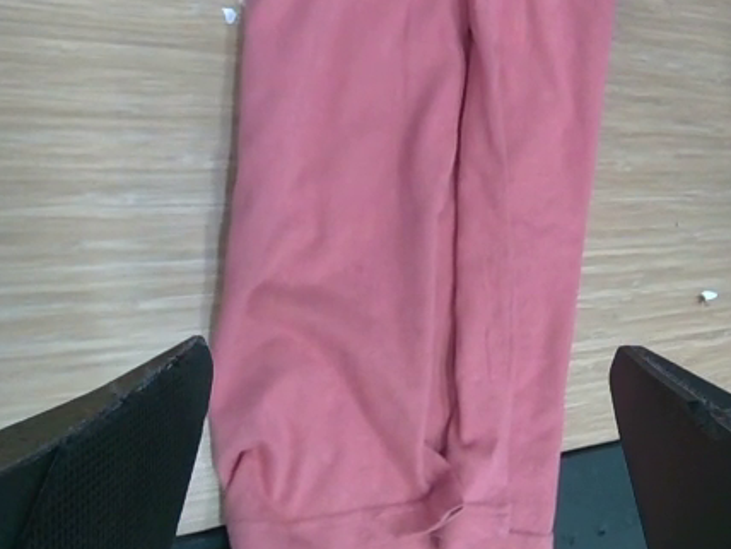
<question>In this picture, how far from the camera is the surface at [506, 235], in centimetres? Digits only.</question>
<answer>40.5</answer>
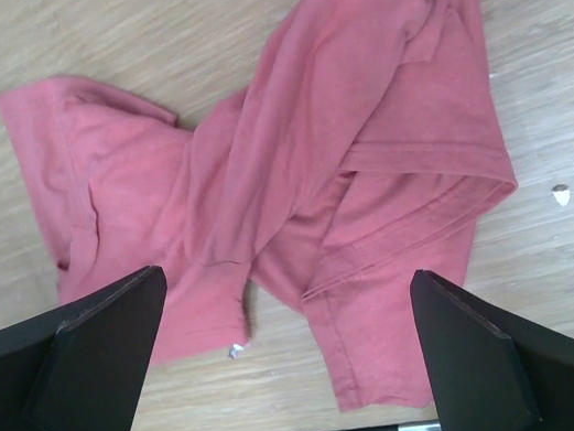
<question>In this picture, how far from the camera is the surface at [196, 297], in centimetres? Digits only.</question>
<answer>37.5</answer>
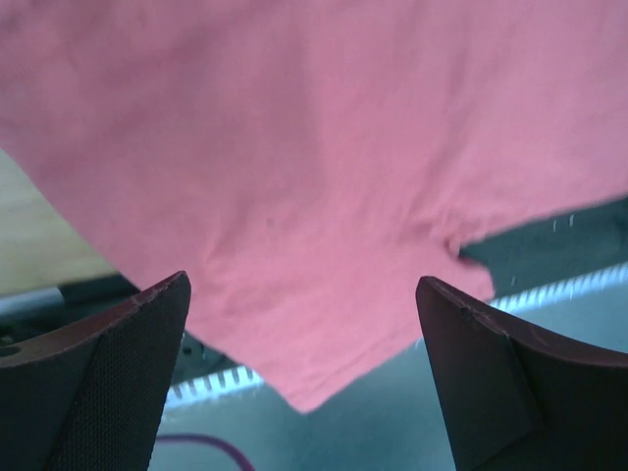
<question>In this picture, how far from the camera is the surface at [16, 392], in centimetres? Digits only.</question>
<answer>6.1</answer>
